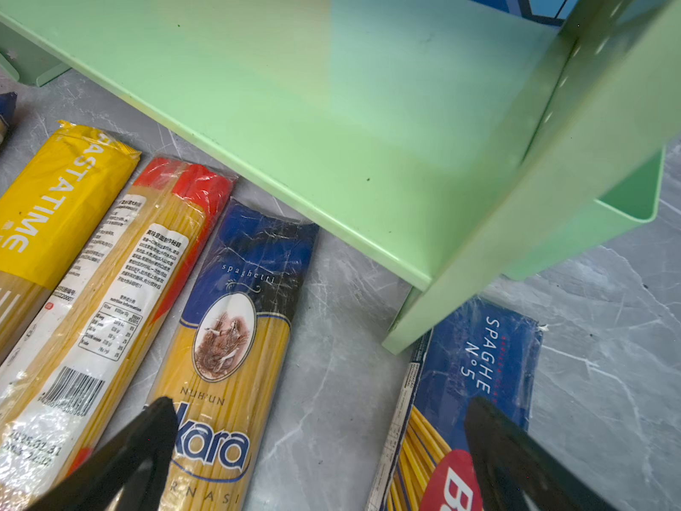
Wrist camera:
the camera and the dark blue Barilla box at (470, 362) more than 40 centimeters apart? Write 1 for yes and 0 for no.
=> 0
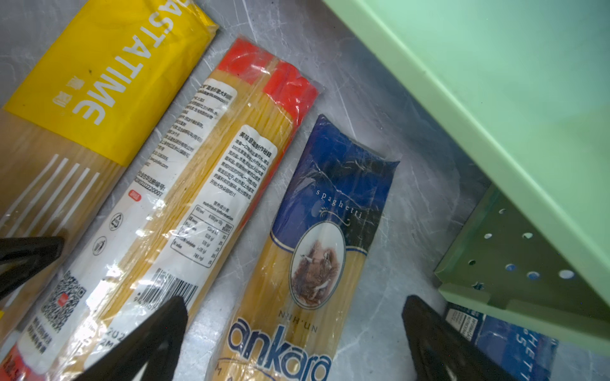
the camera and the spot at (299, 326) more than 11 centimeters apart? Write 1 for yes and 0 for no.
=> 1
